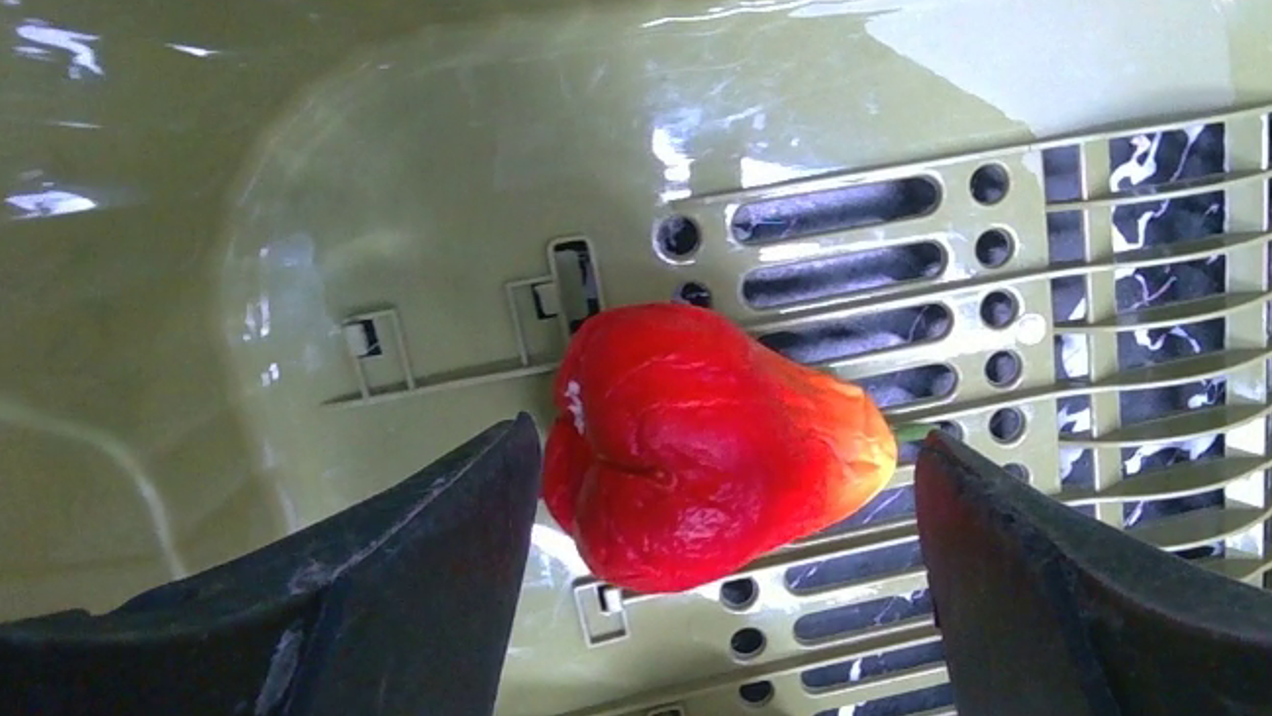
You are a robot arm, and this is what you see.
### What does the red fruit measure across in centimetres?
6.0 centimeters

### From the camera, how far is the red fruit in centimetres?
15.3 centimeters

